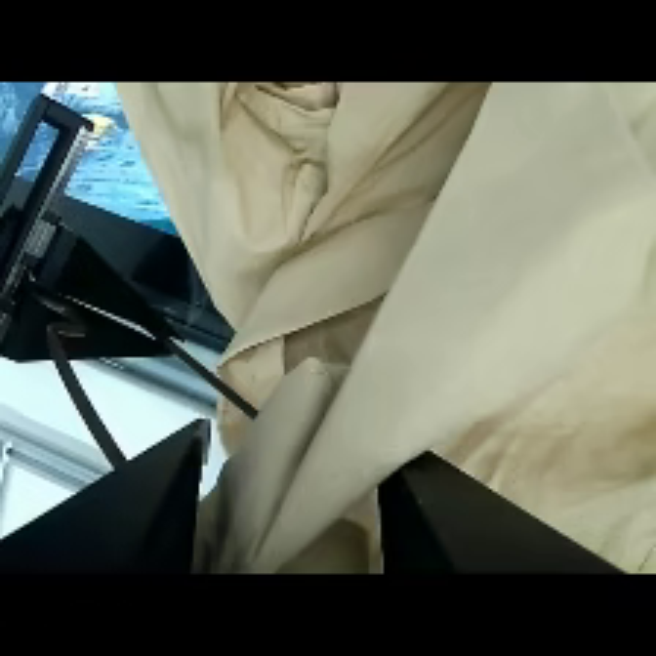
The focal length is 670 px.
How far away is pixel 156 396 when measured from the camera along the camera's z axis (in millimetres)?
495

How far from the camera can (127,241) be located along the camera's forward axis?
1.533 ft

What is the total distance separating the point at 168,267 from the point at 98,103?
0.378ft

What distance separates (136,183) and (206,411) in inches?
6.50

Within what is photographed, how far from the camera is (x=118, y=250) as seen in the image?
18.55 inches

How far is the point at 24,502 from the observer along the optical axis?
56.3 cm

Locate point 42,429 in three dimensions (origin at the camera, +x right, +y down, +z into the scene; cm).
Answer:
(-19.3, 5.2, 53.5)

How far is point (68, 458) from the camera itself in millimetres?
534

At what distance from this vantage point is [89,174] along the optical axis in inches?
18.22

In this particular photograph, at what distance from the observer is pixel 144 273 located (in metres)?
0.468

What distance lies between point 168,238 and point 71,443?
0.188 meters

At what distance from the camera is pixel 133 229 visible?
18.24 inches

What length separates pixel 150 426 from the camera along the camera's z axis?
50.5 centimetres

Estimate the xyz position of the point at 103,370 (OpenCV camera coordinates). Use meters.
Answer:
(-0.136, 0.005, 0.504)

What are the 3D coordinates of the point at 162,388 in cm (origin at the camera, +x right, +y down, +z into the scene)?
(-9.0, 1.7, 49.2)
